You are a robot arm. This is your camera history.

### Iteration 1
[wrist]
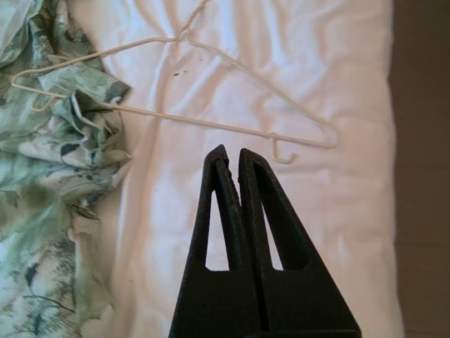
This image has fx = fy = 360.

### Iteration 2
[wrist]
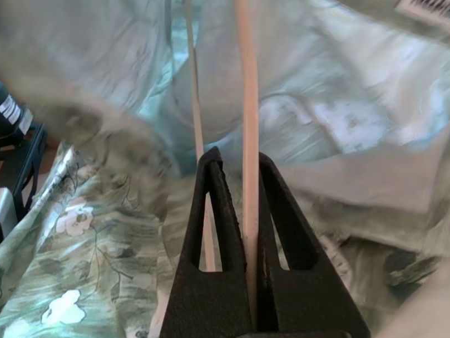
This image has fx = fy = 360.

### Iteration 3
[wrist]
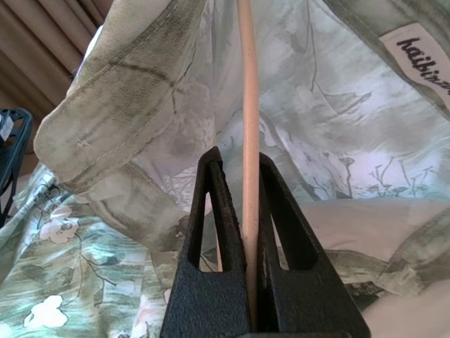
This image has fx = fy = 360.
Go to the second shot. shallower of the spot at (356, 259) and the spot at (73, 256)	the spot at (356, 259)
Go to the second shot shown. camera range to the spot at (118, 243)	12.8 inches
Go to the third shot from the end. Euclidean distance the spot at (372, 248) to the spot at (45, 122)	15.4 inches
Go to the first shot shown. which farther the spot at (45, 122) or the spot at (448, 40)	the spot at (448, 40)
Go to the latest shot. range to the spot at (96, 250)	13.5 inches
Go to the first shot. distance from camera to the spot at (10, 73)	18.2 inches
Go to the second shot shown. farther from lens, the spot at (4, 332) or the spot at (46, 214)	the spot at (46, 214)
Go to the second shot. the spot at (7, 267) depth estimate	14.6 inches
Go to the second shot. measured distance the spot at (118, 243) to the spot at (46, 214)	5.1 inches
